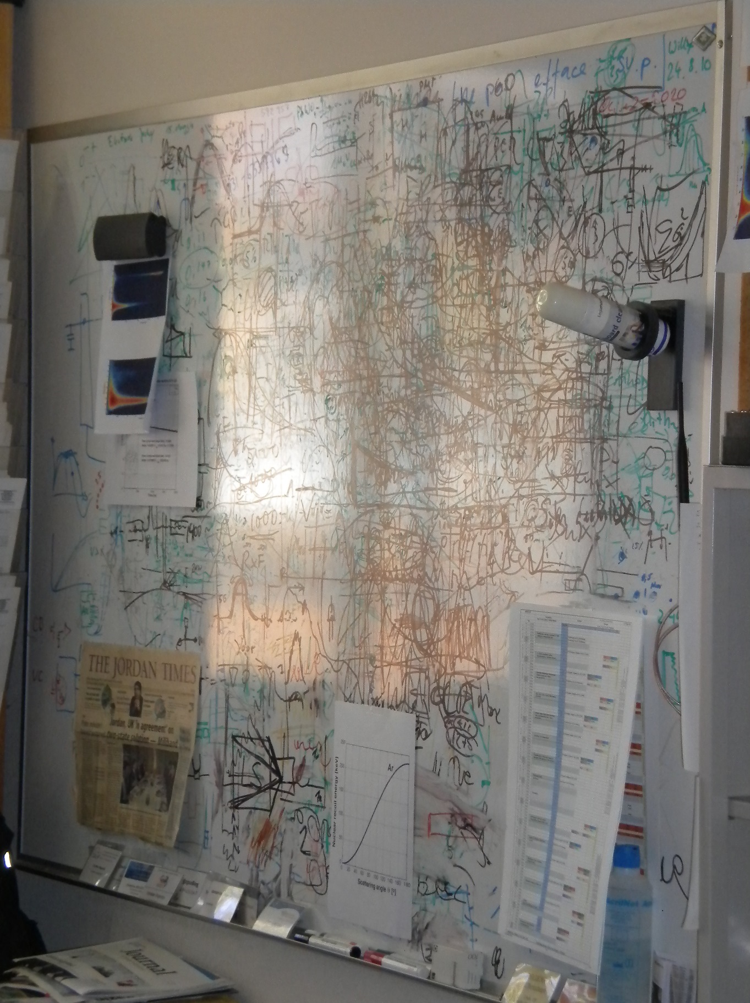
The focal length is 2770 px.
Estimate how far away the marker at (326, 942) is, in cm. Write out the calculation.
Edges: (294, 932), (361, 953)
True size across the view ~ 9.8 cm
Apparent size = sqrt((361 - 294)**2 + (953 - 932)**2) = 70 px
Distance = focal length * true size / apparent size = 2770 * 9.8 / 70 = 387.8 cm
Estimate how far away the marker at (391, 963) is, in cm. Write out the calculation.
Edges: (363, 953), (430, 973)
True size across the view ~ 9.5 cm
Apparent size = sqrt((430 - 363)**2 + (973 - 953)**2) = 70 px
Distance = focal length * true size / apparent size = 2770 * 9.5 / 70 = 375.9 cm
